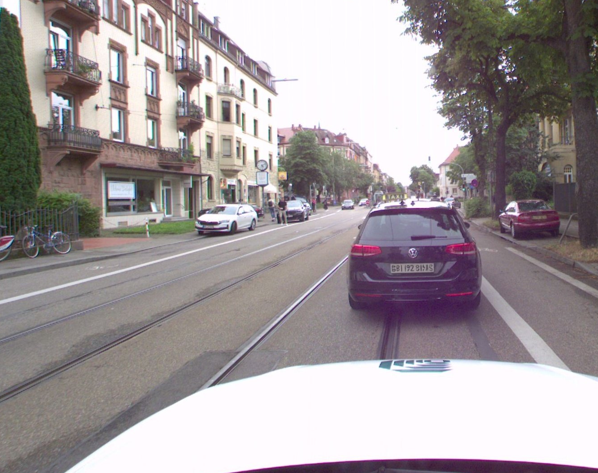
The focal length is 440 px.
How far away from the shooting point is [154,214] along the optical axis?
3256 centimetres

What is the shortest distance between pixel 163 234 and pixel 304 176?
5269cm

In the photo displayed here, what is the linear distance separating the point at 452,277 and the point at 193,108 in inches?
1304

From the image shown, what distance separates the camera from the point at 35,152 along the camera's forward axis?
1601cm

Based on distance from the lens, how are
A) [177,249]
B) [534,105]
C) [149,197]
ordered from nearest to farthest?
1. [177,249]
2. [534,105]
3. [149,197]

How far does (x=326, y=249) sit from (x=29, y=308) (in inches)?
291

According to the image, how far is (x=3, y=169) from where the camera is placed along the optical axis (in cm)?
1520

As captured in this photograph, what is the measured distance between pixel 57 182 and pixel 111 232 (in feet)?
11.1

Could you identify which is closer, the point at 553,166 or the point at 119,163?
the point at 119,163

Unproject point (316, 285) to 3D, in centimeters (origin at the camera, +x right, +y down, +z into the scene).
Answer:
(39, 85, 801)

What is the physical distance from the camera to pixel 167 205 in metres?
35.8

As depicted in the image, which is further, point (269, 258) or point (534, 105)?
point (534, 105)

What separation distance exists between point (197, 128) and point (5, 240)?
79.5ft

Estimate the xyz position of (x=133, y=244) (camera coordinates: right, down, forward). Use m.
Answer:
(-6.19, 0.21, 19.51)

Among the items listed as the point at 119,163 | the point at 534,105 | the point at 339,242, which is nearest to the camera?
the point at 339,242

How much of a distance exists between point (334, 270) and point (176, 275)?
336 centimetres

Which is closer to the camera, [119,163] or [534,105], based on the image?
[534,105]

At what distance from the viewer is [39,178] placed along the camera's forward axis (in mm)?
16147

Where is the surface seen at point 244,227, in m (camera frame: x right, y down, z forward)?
(-2.60, -0.57, 24.43)

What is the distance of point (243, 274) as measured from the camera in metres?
9.93

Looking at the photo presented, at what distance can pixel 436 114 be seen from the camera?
1216 inches

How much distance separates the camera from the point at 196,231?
2504cm

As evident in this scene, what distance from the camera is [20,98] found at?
15589mm
